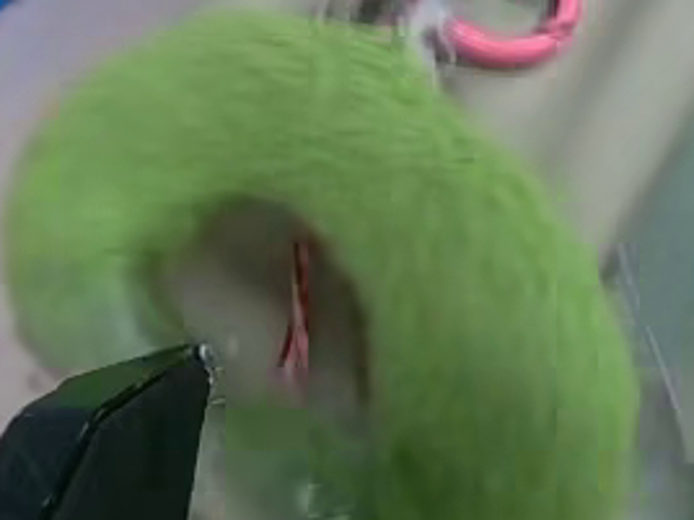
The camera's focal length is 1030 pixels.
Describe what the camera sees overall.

A fuzzy, bright green curved object fills most of the view, blurred as if by motion. A dark gripper finger reaches in from the lower left, and a pink ring-shaped piece is at the top right. The background is pale, with a greyish area along the right side.

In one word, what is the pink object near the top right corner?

Ring

Depth reading at the green plush keychain at (332, 327) in mm? A rough figure will do. Answer in JSON.

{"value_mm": 111}

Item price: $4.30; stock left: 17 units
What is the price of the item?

The item costs $4.30.

Now determine: the surface at (53, 472) or the surface at (115, 327), which is farther from the camera? Answer in JSON.

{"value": "surface at (115, 327)"}

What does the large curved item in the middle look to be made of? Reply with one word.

Plush

